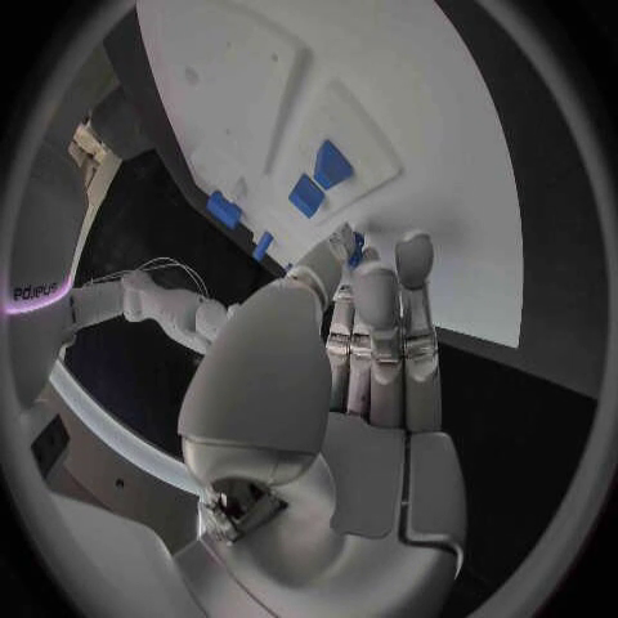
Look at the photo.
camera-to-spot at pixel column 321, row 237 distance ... 19.2 cm
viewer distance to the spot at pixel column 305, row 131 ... 8.1 cm
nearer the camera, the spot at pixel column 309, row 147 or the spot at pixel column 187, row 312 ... The spot at pixel column 309, row 147
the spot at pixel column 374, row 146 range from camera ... 6.8 cm
